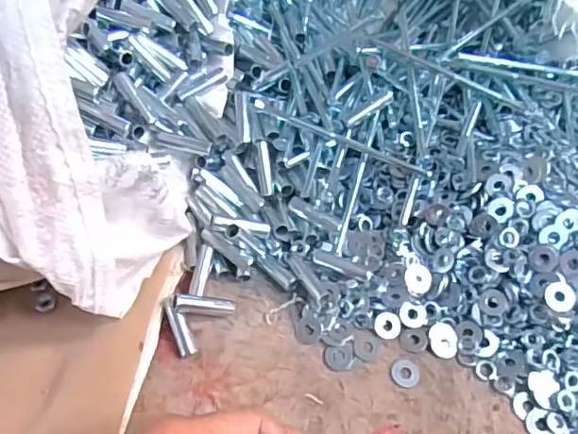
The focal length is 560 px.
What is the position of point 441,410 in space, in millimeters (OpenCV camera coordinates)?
(99, 126, 365)

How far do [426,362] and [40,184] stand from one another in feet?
0.878

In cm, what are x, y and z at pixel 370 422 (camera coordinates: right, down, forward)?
(5.2, 13.1, 35.8)

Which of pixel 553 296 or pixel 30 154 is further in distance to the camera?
pixel 553 296

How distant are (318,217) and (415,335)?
11.0cm

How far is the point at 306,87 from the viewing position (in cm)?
46.7

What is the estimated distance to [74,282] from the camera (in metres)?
0.315

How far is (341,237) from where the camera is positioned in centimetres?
42.6

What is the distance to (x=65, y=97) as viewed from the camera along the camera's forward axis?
11.03 inches

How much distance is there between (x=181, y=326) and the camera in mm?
379

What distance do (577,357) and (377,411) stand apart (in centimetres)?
13.7

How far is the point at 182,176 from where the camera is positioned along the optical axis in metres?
0.428

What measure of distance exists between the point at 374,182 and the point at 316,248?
0.072 meters

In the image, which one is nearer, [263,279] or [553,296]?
[553,296]

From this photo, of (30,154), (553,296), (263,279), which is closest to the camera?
(30,154)

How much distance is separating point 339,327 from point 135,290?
14.4cm

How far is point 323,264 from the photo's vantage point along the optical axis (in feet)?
1.367

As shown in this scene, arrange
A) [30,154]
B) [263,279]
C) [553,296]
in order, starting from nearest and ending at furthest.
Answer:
[30,154] < [553,296] < [263,279]

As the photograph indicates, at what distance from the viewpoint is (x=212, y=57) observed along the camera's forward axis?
46.1cm

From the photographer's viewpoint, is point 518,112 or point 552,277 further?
point 518,112

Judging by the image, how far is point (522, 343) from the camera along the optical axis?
379mm

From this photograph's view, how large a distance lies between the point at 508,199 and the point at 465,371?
124mm

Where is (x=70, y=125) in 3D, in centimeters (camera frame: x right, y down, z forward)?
(-11.0, -4.6, 28.3)
